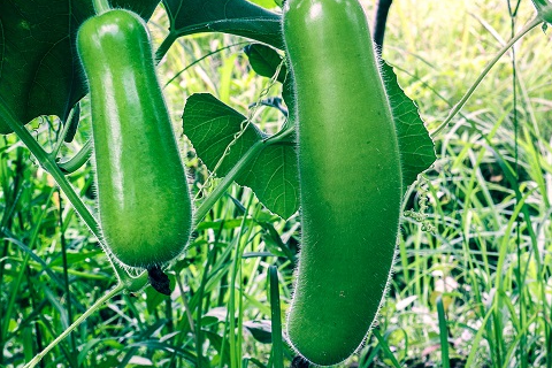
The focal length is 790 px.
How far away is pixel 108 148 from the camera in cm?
65

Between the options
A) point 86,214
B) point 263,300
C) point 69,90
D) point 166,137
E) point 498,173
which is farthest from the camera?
point 498,173

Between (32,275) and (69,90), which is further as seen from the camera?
(32,275)

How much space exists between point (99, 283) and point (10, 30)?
1.39 metres

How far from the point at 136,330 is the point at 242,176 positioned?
89cm

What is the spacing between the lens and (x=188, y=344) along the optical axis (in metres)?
1.76

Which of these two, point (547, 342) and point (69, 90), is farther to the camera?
point (547, 342)

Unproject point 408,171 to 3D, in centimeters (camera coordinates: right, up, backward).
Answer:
(19, 2, -113)

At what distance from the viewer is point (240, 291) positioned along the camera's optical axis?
124cm

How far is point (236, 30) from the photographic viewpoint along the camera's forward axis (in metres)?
1.04

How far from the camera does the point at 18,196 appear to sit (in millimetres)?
1766

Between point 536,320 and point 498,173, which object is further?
point 498,173

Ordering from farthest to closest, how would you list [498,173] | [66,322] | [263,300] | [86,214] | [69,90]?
[498,173] > [263,300] > [66,322] > [69,90] > [86,214]

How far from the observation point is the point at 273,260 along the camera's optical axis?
225 cm

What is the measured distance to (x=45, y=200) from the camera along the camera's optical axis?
6.64ft

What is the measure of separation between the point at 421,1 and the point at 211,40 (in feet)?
4.70

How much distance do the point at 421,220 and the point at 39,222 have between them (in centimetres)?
86

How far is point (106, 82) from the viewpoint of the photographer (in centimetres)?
67

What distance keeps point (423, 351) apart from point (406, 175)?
38.9 inches

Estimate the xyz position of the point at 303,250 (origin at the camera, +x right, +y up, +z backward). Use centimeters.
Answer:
(3, -6, -74)

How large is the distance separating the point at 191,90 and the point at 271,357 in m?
1.98

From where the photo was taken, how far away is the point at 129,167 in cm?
64

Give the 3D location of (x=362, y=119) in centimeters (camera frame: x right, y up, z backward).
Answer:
(8, 6, -68)
